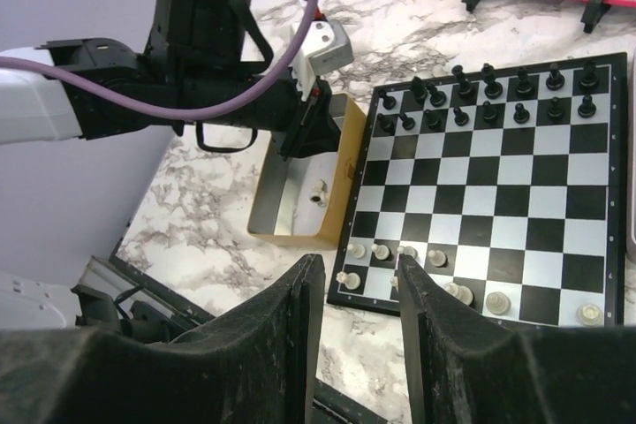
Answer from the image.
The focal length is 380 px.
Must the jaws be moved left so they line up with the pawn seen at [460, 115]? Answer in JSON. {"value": false}
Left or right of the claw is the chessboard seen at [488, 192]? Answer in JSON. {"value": "right"}
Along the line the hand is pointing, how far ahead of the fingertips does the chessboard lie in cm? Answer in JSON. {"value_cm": 18.0}
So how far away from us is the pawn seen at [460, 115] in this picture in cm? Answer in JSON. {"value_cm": 41.1}
